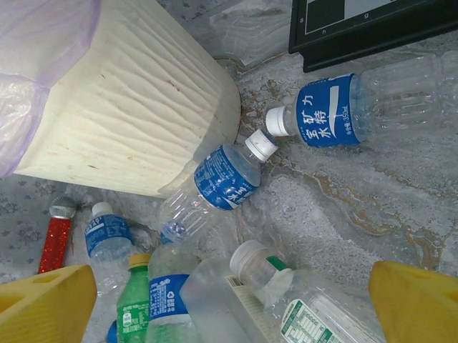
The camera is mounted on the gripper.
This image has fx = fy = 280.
Question: To bring the blue-labelled bottle at column 226, row 178 into the middle of the view after focusing on the green bottle at column 134, row 299, should I tell the operator to pan right or left?
Answer: right

Question: If I want to set a napkin beside the blue-labelled bottle at column 226, row 178 on the side away from the green bottle at column 134, row 299, which side of the blue-labelled bottle at column 226, row 178 is that in the image, left or right?
Answer: right

